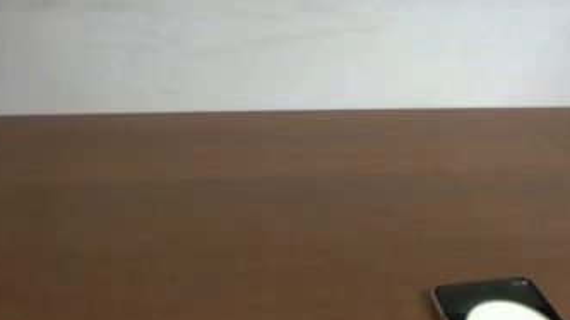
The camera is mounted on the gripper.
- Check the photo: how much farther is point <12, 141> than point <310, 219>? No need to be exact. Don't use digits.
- four inches
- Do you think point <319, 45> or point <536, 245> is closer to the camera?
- point <536, 245>
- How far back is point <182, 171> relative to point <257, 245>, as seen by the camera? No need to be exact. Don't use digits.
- four inches
